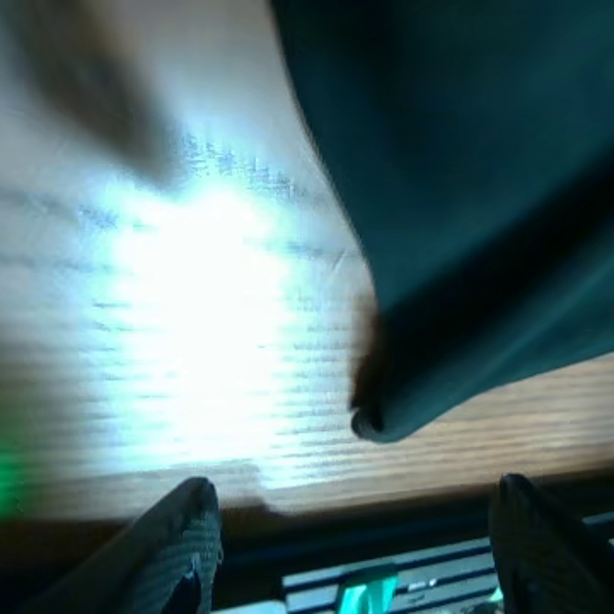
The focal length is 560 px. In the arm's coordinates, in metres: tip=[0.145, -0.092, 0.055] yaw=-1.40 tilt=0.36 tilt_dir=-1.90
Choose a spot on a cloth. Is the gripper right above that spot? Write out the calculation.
Cloth: pixel (599, 156)
Where the gripper would land: (271, 290)
Gap right in the picture ≈ 0.095 m
Gap up in the picture ≈ 0.028 m
Picture right, in the arm's axes = (cos(yaw), sin(yaw)) = (cos(-1.40), sin(-1.40)) = (0.170, -0.985)
Picture up, in the arm's axes = (-sin(yaw), cos(yaw)) = (0.985, 0.170)
Move = gap right * picture right + gap up * picture up = 0.095 * (0.170, -0.985) + 0.028 * (0.985, 0.170) = (0.044, -0.089) m
New position = tip + move = (0.145, -0.092) + (0.044, -0.089) = (0.189, -0.181) m
Length of the move = sqrt(0.044^2 + (-0.089)^2) = 0.099 m
Lined up (within 0.02 m)? 0.099 >= 0.02, so no
